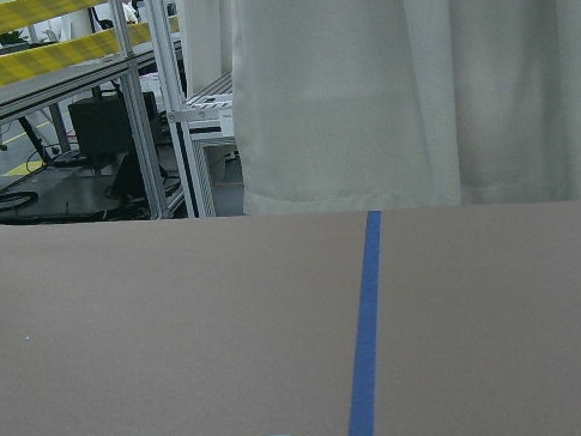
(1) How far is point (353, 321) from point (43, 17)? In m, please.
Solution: about 1.780 m
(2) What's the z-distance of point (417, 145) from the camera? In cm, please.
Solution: about 96.8 cm
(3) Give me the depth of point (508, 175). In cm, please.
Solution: about 100.0 cm
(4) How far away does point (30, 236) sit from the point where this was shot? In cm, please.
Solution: about 48.0 cm
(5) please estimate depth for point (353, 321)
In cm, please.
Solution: about 30.7 cm
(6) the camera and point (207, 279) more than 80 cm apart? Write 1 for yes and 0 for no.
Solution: 0
